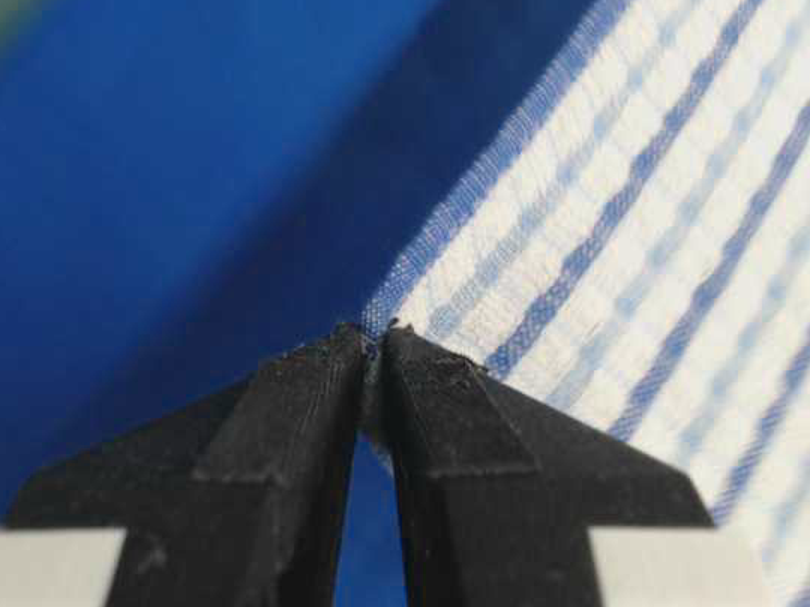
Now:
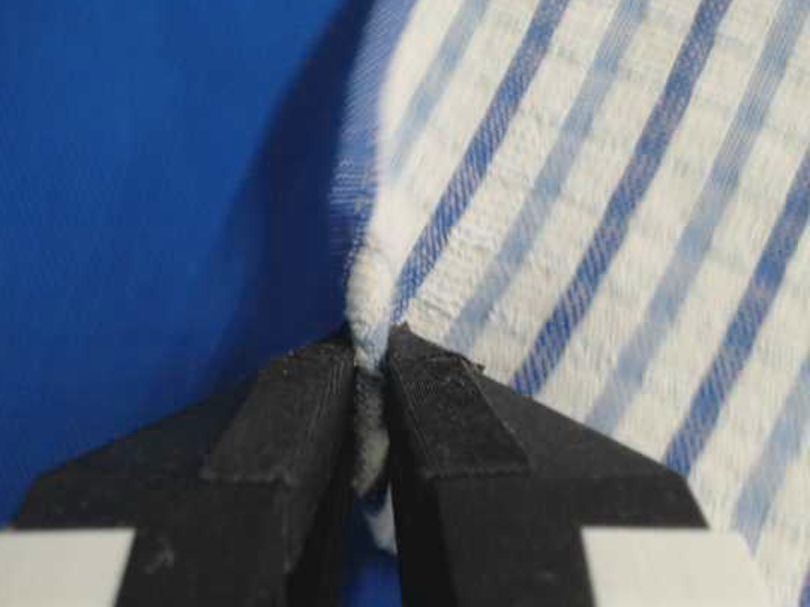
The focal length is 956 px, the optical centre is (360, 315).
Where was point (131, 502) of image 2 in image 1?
on the gripper
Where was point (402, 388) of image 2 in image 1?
on the gripper
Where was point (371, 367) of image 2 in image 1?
moved
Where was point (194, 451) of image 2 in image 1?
on the gripper
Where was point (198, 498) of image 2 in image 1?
on the gripper
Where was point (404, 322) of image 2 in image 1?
moved
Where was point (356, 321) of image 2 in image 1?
moved
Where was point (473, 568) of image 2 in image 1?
on the gripper
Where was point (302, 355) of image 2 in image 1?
on the gripper
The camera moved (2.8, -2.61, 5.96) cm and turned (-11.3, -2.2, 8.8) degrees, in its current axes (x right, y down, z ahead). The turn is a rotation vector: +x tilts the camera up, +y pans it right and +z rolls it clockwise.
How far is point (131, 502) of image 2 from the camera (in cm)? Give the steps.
In image 1: it moves with the camera, so can't triangulate
Depth ≈ 8.3 cm
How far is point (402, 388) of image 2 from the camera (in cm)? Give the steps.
In image 1: it moves with the camera, so can't triangulate
Depth ≈ 11.3 cm
